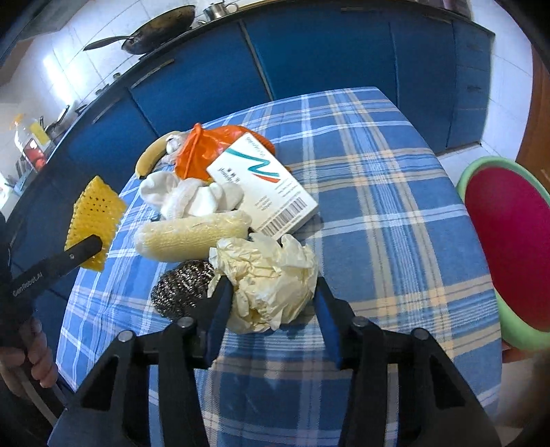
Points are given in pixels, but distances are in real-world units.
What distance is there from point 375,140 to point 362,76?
52.6 centimetres

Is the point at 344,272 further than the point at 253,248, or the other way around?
the point at 344,272

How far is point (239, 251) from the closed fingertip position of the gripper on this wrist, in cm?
3.5

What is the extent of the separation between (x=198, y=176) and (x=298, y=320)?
147 mm

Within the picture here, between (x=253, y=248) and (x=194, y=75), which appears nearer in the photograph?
(x=253, y=248)

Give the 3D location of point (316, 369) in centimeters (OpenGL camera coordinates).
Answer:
(2.6, -8.6, -10.5)

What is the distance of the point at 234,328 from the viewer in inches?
4.29

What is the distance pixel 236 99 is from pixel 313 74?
24.4cm

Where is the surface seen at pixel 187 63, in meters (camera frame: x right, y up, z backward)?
(-0.238, 0.454, -0.418)

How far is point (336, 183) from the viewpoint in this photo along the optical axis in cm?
18.8

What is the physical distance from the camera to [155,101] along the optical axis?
476 millimetres

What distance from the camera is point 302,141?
0.246 metres

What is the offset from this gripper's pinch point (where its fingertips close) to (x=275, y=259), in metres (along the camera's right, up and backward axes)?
(0.000, 0.020, 0.023)

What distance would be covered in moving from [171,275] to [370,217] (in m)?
0.156

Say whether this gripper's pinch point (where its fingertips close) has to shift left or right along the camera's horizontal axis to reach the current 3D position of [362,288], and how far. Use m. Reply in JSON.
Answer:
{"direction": "right", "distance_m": 0.058}

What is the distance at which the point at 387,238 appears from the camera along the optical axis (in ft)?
0.461

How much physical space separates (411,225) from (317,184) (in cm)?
9.4

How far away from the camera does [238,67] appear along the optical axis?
462mm

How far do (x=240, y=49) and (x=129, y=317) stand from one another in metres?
0.635

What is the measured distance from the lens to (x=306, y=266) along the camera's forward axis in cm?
10.7

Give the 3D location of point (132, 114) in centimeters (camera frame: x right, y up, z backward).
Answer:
(-44.4, 35.4, -48.1)

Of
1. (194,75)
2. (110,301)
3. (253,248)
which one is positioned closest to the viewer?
(253,248)

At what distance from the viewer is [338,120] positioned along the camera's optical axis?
25.3 cm

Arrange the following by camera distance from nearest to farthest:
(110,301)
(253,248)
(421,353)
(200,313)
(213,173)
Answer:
(421,353)
(200,313)
(253,248)
(213,173)
(110,301)

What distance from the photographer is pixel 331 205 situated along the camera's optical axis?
0.573 ft

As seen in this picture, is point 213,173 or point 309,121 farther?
point 309,121

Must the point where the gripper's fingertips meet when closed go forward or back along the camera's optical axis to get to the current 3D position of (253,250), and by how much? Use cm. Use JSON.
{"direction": "back", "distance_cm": 1.9}
